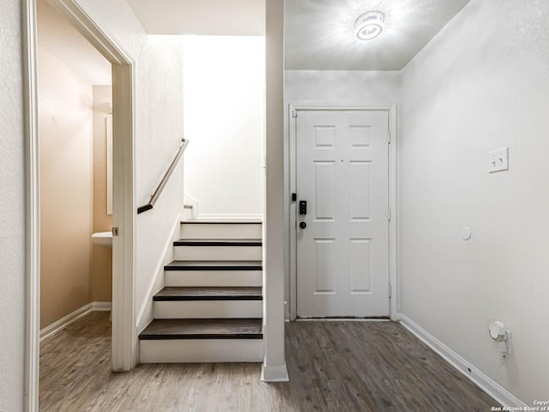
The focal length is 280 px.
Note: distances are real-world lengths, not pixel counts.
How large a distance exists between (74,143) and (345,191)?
255 centimetres

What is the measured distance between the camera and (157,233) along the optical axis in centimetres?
222

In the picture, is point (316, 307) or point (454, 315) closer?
point (454, 315)

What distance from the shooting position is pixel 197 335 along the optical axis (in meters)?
1.84

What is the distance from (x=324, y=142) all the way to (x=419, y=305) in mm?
1620

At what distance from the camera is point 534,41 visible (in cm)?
140

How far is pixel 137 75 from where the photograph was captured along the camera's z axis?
73.2 inches

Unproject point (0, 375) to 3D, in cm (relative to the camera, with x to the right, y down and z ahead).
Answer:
(-92, 57, 92)

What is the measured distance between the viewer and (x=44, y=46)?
7.03 feet

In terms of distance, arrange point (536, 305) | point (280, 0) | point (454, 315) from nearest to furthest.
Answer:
point (536, 305), point (280, 0), point (454, 315)

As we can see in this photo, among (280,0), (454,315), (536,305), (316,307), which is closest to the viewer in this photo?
(536,305)

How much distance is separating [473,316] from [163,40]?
3.04 m

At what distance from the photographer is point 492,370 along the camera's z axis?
5.37 feet

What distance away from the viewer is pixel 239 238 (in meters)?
2.76

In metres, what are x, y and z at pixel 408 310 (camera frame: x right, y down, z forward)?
(1.18, 0.92, 2.54)

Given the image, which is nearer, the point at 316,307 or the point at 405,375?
the point at 405,375

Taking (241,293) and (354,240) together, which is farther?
(354,240)

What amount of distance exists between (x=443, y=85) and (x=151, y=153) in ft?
7.17

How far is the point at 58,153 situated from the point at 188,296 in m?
1.67

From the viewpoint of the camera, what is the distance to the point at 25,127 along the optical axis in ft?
3.28

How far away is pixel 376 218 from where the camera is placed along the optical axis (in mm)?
2708

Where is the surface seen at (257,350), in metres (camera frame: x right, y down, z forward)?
(-0.12, 0.96, 1.88)

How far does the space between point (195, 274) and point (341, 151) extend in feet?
5.61
